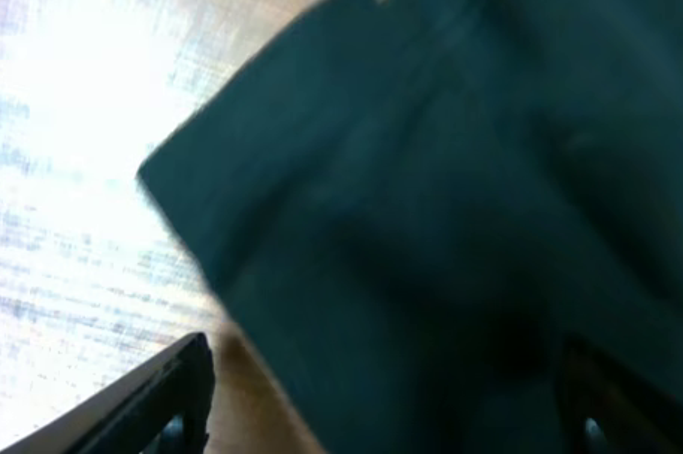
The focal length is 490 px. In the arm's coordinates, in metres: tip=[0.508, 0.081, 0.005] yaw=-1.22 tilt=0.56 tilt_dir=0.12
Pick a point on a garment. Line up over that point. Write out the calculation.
Garment: pixel (526, 157)
Spot straight below the gripper: (377, 344)
Error right in the picture ≈ 0.035 m
Error up in the picture ≈ 0.043 m
Picture right, in the arm's axes = (cos(yaw), sin(yaw)) = (cos(-1.22), sin(-1.22)) = (0.344, -0.939)
Picture up, in the arm's axes = (-sin(yaw), cos(yaw)) = (0.939, 0.344)
Move = error right × picture right + error up × picture up = 0.035 × (0.344, -0.939) + 0.043 × (0.939, 0.344) = (0.052, -0.018) m
Goal = tip + move = (0.508, 0.081) + (0.052, -0.018) = (0.560, 0.063) m
Length of the move = √(0.052² + (-0.018)²) = 0.055 m
Lined up before the move (within 0.02 m)? 0.055 ≥ 0.02, so no
